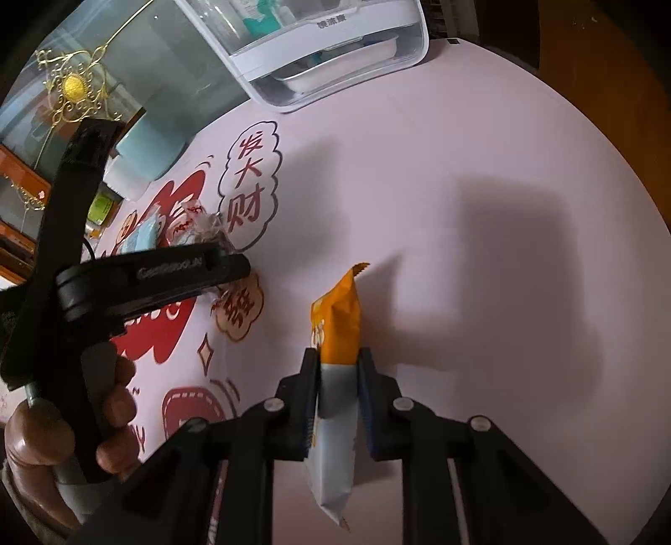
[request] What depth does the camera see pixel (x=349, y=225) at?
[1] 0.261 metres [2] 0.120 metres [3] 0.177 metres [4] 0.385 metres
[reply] 3
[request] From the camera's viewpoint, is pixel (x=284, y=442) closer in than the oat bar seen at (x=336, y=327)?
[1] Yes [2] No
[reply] 1
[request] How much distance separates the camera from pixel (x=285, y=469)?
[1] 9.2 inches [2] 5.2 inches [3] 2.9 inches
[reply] 2
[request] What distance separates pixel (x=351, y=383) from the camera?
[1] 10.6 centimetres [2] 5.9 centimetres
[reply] 1
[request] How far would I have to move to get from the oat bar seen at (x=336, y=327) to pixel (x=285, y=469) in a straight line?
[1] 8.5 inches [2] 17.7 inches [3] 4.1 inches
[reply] 3
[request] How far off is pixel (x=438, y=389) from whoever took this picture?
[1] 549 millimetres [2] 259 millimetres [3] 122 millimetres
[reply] 3
